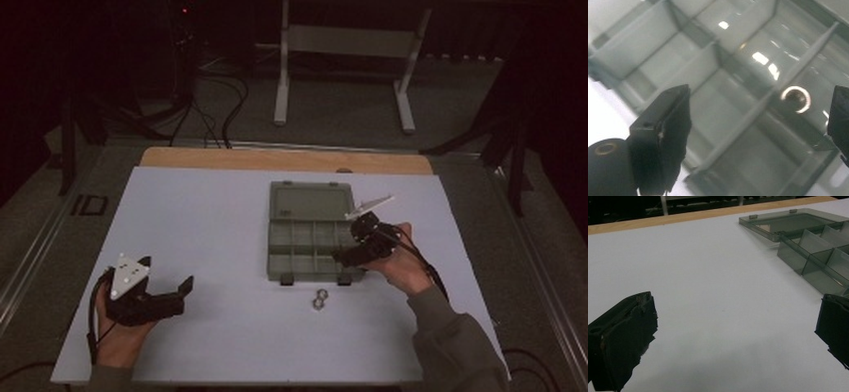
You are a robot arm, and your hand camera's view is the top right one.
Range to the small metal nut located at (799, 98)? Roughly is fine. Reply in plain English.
The camera is 0.17 meters from the small metal nut located at (799, 98).
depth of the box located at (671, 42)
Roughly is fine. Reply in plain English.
About 0.19 meters from the camera.
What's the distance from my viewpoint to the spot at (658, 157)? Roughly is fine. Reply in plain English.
Maybe 0.07 meters.
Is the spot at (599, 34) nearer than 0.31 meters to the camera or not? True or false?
True
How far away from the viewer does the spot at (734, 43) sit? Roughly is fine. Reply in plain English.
Somewhere near 0.17 meters.
